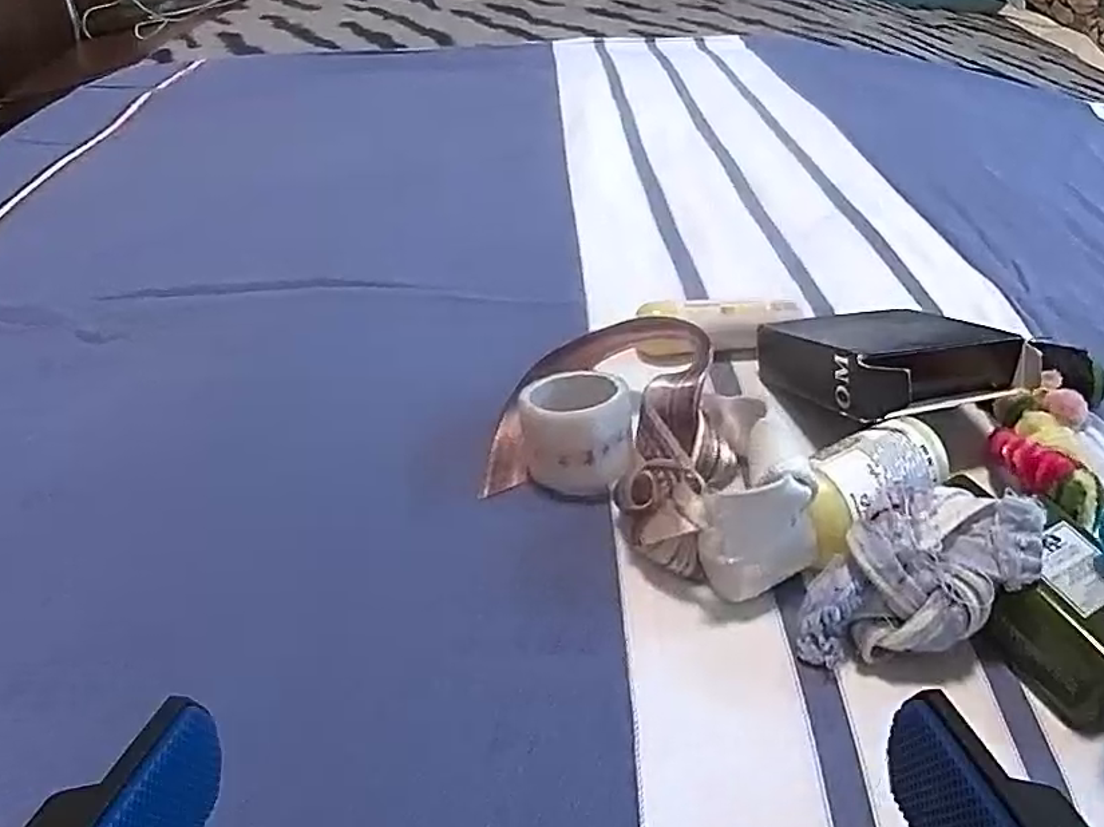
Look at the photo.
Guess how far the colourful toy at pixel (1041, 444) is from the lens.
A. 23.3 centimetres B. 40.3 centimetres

A. 23.3 centimetres

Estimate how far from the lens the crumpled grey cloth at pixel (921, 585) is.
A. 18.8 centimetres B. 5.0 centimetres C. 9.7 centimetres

A. 18.8 centimetres

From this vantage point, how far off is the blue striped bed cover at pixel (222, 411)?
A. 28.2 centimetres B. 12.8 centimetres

A. 28.2 centimetres

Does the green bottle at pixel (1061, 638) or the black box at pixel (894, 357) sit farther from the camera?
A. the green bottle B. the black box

B. the black box

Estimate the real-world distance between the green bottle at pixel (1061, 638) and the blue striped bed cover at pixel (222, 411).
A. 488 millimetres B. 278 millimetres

B. 278 millimetres

